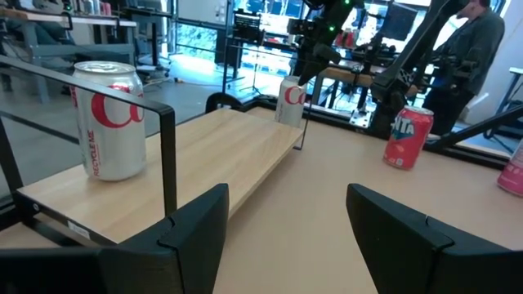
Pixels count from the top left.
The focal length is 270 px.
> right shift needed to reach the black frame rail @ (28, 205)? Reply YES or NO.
NO
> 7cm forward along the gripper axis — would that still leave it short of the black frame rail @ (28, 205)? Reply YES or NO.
YES
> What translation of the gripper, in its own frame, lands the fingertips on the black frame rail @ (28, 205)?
left by 25.7cm / down by 9.3cm / forward by 14.0cm
